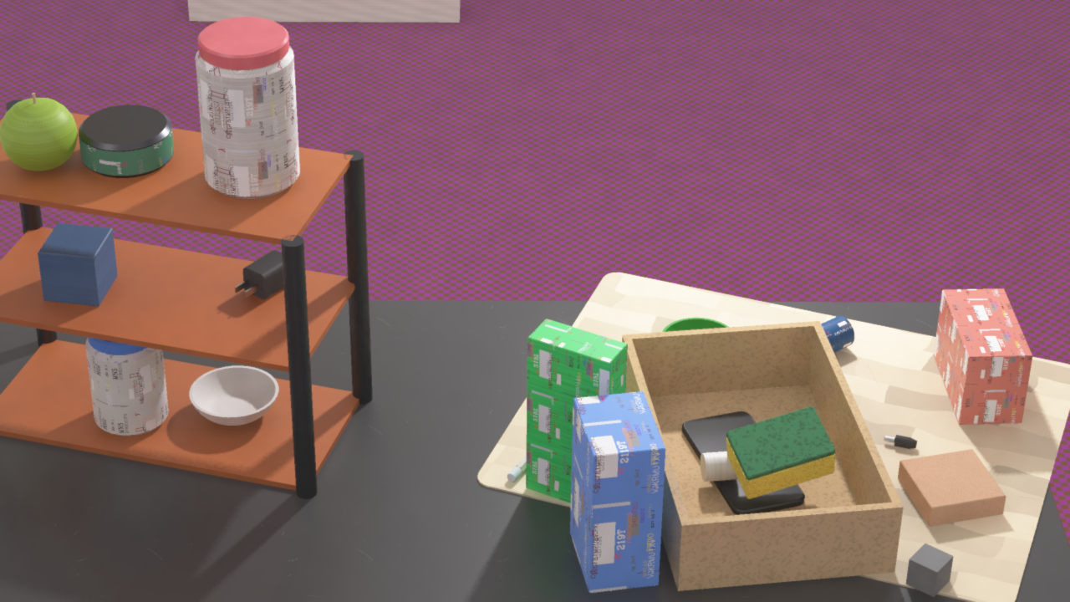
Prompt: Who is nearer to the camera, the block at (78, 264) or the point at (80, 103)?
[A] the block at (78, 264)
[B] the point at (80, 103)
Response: [A]

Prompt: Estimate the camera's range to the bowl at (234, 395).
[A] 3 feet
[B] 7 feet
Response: [B]

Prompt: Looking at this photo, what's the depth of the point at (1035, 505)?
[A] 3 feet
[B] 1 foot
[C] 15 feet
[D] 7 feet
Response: [D]

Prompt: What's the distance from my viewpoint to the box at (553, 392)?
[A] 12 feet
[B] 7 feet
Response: [B]

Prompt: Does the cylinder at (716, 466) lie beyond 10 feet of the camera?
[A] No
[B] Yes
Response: [A]

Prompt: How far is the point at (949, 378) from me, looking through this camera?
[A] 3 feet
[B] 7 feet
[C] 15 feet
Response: [B]

